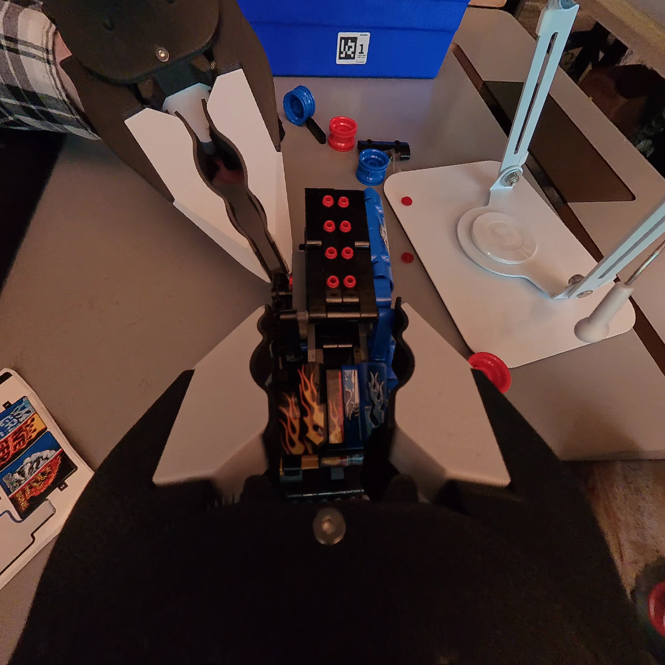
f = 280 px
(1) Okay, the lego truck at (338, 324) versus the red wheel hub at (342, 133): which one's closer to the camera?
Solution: The lego truck.
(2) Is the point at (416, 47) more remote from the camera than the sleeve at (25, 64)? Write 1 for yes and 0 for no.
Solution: 1
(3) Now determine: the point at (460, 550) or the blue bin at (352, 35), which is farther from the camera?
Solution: The blue bin at (352, 35).
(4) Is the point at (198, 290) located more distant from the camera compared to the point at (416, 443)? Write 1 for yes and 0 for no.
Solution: 1
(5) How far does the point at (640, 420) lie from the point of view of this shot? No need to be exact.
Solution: 21 centimetres.
